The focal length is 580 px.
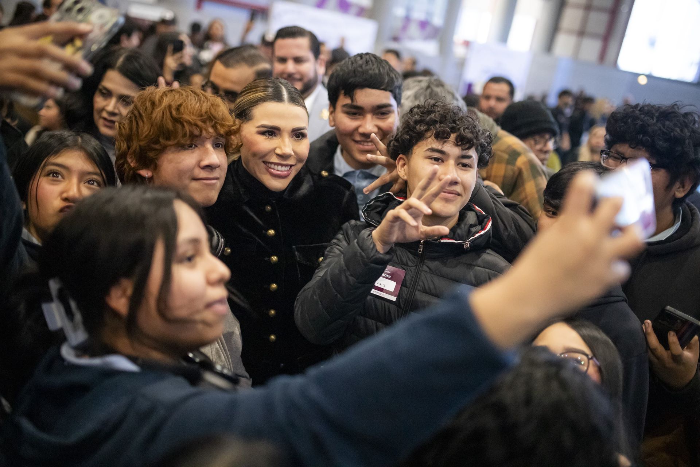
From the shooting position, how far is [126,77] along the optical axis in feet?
10.5

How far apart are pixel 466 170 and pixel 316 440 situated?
5.30 feet

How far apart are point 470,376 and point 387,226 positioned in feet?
3.22

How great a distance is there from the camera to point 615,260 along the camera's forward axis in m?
0.83

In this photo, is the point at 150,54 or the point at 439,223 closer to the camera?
the point at 439,223

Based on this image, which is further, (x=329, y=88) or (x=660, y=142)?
(x=329, y=88)

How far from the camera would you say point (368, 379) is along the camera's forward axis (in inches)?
33.5

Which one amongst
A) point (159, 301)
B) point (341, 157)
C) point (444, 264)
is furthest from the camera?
point (341, 157)

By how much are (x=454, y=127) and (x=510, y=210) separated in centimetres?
60

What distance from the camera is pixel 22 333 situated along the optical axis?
135cm

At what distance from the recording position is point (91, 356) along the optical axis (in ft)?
3.94

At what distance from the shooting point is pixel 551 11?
816 inches

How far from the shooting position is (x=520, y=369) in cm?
106

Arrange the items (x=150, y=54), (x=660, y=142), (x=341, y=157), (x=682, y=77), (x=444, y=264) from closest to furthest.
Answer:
1. (x=444, y=264)
2. (x=660, y=142)
3. (x=341, y=157)
4. (x=150, y=54)
5. (x=682, y=77)

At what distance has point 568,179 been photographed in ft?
7.70

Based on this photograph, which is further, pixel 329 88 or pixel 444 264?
pixel 329 88

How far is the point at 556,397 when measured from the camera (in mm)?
1005

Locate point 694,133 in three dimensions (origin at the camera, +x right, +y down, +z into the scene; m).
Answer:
(1.58, -0.46, 2.65)

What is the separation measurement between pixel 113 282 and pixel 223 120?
3.77ft

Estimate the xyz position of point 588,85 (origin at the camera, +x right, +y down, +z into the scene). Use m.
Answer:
(7.87, -4.88, 18.97)

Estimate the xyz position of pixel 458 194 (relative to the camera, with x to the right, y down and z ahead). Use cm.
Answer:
(42, -15, 222)

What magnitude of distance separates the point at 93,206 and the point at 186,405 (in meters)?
0.48

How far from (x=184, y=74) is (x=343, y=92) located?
93.2 inches
